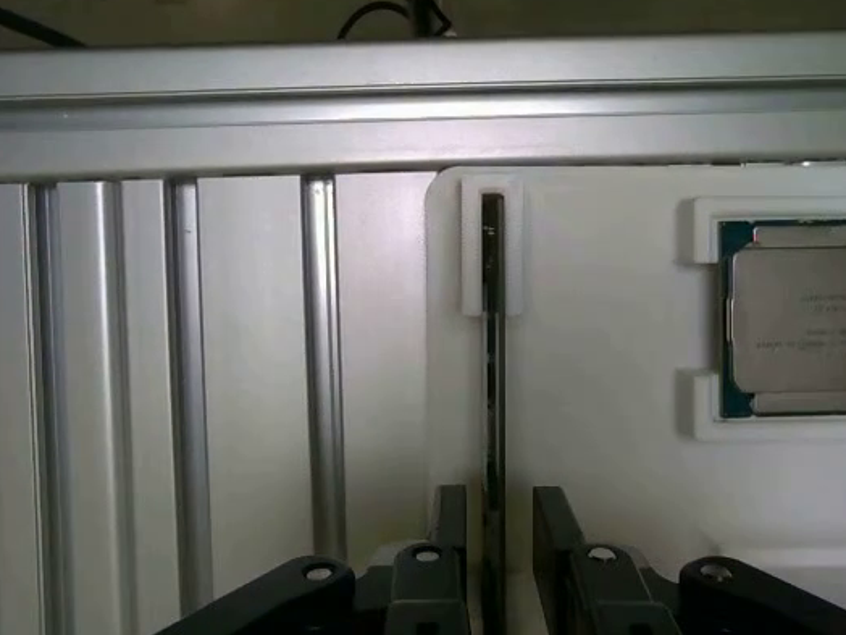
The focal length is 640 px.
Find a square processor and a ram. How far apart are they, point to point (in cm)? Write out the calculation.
Square processor: pixel (806, 322), depth ~ 16.4 cm
Ram: pixel (494, 340), depth ~ 16.1 cm
Offset across the image ~ 8.2 cm
Depth offset = 16.4 - 16.1 = 0.3 cm
Straight-line distance = sqrt(offset across the image**2 + depth offset**2) = sqrt(8.2**2 + 0.3**2) = 8.2 cm
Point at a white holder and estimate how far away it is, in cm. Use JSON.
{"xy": [633, 521], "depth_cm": 17.6}
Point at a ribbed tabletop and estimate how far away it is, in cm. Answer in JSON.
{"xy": [134, 391], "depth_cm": 18.4}
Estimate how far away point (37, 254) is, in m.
0.185
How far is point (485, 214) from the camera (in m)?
0.153
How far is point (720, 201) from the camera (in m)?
0.169
